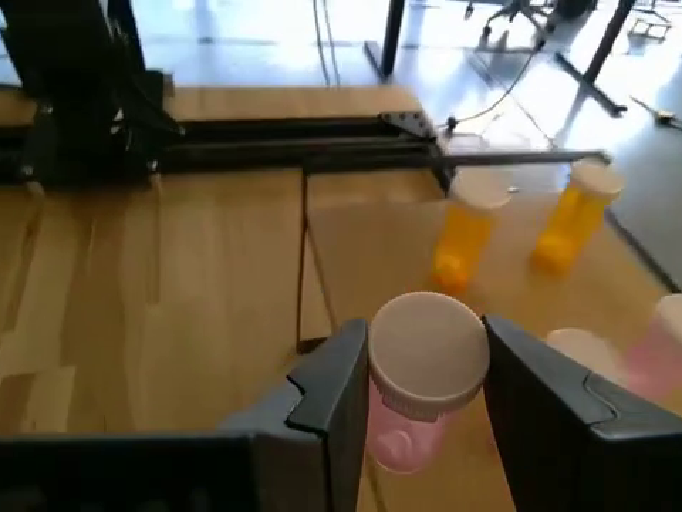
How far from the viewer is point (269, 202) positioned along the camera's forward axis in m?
0.497

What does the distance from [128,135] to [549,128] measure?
2.415 m

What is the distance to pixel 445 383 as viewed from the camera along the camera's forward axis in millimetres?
88

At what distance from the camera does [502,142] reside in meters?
2.254

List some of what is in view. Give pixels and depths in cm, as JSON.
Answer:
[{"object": "pink medicine bottle", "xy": [419, 361], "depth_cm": 9.1}]

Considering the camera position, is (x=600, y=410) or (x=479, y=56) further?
(x=479, y=56)

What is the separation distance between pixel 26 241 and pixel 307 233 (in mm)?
304

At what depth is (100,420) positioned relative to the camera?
32.8cm

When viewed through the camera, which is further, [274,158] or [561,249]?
[274,158]

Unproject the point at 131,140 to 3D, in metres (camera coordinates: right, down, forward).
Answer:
(-0.213, -0.119, 0.493)

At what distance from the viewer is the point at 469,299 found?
23.8cm

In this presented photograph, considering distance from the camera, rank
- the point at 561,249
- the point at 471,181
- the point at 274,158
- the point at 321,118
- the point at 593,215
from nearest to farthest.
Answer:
the point at 471,181
the point at 593,215
the point at 561,249
the point at 274,158
the point at 321,118

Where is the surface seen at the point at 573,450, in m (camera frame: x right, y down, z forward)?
(0.032, 0.027, 0.060)

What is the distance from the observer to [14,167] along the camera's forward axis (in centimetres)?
47.5

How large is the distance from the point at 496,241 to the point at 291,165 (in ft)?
1.070

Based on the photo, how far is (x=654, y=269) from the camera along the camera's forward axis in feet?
5.640

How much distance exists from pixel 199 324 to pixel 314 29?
9.499 feet

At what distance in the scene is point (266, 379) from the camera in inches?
14.14
